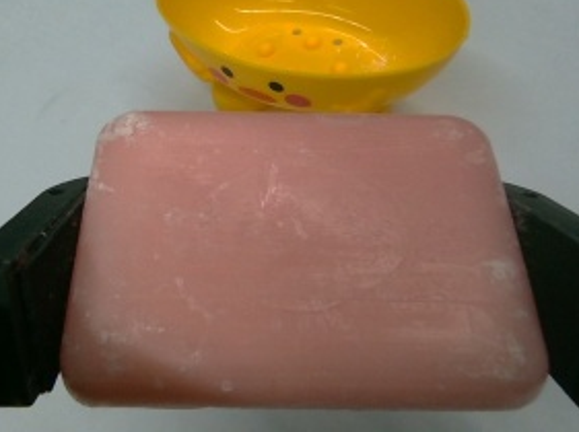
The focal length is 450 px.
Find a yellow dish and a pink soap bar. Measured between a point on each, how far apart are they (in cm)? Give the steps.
Yellow dish: pixel (318, 23), depth ≈ 20.5 cm
Pink soap bar: pixel (299, 272), depth ≈ 7.1 cm
Offset across the image ≈ 9.1 cm
Depth offset = 20.5 − 7.1 = 13.4 cm
Distance = √(offset across the image² + depth offset²) = √(9.1² + 13.4²) = 16.2 cm
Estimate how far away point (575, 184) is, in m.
0.171
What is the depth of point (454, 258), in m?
0.072
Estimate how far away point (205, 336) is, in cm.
6.7
